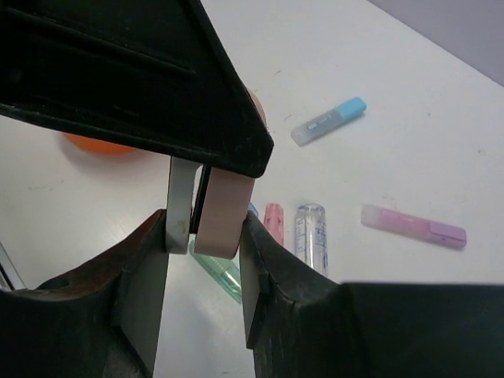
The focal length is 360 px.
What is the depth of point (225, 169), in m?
0.114
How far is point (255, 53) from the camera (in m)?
0.565
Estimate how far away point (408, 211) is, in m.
0.435
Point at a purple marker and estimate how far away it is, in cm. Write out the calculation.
Position in the image: (448, 235)
Endpoints: (361, 213), (466, 240)
Size in the image = √((466 - 361)² + (240 - 213)²) = 108 px
Real size ≈ 11.6 cm
Depth = focal length · real size / size in the image = 360 · 11.6 / 108 = 38.7 cm
